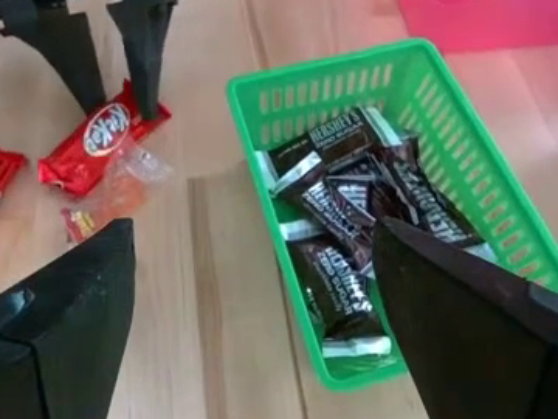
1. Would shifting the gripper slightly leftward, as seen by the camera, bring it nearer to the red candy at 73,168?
Yes.
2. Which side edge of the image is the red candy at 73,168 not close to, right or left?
Right.
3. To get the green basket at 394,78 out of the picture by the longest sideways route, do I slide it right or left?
Left.
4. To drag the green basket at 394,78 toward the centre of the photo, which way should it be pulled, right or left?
Left.
